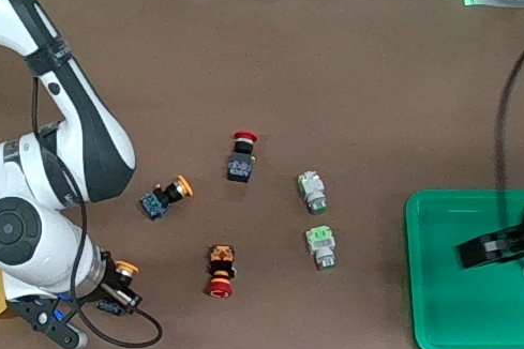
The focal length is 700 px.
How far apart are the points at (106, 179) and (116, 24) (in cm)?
55.1
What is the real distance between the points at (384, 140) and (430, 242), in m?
0.188
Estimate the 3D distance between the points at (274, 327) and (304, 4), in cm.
58.0
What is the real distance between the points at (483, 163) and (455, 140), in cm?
5.8
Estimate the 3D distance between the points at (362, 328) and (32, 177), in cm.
55.0
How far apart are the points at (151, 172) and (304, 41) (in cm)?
36.0
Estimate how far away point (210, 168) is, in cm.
114.5
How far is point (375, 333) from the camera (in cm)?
105.7
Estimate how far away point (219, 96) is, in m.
1.188
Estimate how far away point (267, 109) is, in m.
1.180
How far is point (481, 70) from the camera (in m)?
1.202
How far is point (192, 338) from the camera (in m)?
1.057
